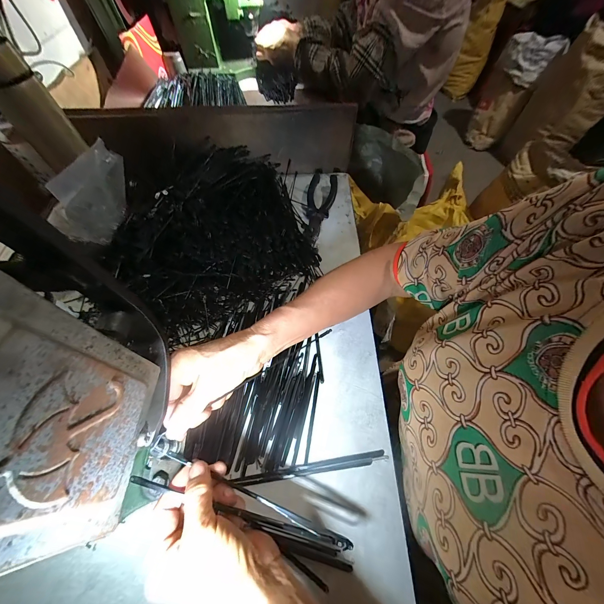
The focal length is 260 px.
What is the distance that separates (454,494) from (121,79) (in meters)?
1.00

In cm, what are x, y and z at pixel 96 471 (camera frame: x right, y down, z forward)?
(-9.7, 8.0, 12.2)

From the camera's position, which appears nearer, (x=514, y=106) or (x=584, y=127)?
(x=584, y=127)

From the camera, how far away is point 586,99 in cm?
119.9

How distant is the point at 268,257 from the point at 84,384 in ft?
1.01

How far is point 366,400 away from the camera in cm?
31.0

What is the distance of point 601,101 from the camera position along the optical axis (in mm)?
1205

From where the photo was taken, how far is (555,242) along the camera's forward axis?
0.18m

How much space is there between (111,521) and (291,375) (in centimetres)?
21.0

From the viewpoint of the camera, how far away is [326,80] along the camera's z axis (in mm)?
669

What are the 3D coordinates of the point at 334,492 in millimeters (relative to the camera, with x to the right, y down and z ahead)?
(34, 196, 265)

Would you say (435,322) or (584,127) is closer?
(435,322)

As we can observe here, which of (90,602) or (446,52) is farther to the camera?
(446,52)

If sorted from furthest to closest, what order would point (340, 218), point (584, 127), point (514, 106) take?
point (514, 106) > point (584, 127) > point (340, 218)

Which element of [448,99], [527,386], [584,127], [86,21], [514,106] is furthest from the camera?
[448,99]

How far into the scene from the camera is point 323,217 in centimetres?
45.9

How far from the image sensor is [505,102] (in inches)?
59.83

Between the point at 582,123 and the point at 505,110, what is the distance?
0.40 m

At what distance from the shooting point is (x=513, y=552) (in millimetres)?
156

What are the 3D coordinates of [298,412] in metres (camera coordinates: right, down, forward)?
(-0.005, 0.130, 0.306)

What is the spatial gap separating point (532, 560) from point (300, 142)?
0.58 m

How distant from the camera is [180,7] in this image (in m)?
0.65

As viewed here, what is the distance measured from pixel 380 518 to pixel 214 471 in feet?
0.55
